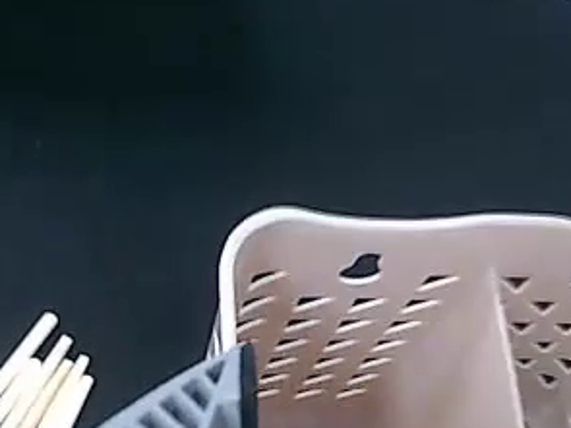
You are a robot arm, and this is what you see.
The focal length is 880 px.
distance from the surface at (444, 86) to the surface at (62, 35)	18.3 centimeters
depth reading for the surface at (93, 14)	40.5 centimeters
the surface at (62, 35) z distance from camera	39.7 centimeters
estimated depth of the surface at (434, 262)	24.0 centimeters
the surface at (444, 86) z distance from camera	43.3 centimeters
